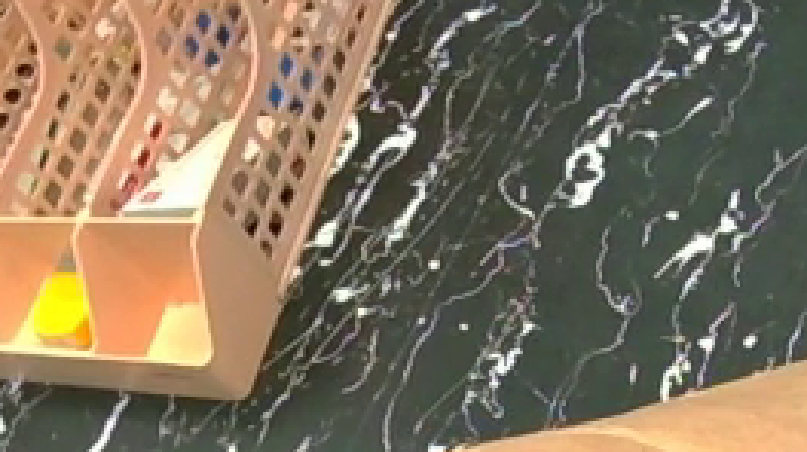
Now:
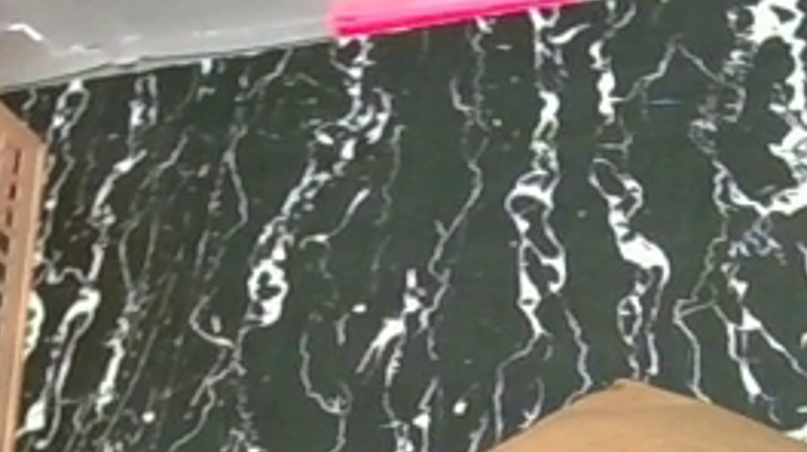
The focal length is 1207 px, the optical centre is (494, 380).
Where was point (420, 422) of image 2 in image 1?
[704, 345]
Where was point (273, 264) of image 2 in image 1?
[596, 148]
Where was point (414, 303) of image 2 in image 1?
[730, 225]
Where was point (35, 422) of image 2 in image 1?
[324, 240]
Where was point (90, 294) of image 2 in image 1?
[407, 131]
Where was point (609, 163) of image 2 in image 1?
out of view
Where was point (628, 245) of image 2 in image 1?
out of view
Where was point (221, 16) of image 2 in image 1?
out of view
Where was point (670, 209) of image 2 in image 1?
out of view
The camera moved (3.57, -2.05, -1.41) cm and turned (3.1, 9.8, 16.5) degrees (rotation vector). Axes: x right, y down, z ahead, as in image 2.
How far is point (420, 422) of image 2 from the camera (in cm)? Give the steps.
In image 1: (704, 345)
Lens distortion: small
With the camera's turn undone = (704, 345) rotated by (-3.1, -9.8, -16.5) degrees = (489, 382)
Parallax in x = 489 - 420 = 69 px
Pixels from centre = 489 - 494 = -5 px
Depth = (focal length · move right - pixels from centre · move ahead) / parallax = (1207 · 3.57 - (-5) · (-1.41)) / 69 = (4308.99 - 7.05) / 69 = 4301.94 / 69 = 62.3 cm
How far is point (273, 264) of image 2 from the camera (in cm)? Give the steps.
In image 1: (596, 148)
Lens distortion: small
With the camera's turn undone = (596, 148) rotated by (-3.1, -9.8, -16.5) degrees = (331, 224)
Parallax in x = 331 - 273 = 58 px
Pixels from centre = 331 - 494 = -163 px
Depth = (focal length · move right - pixels from centre · move ahead) / parallax = (1207 · 3.57 - (-163) · (-1.41)) / 58 = (4308.99 - 229.83) / 58 = 4079.16 / 58 = 70.3 cm
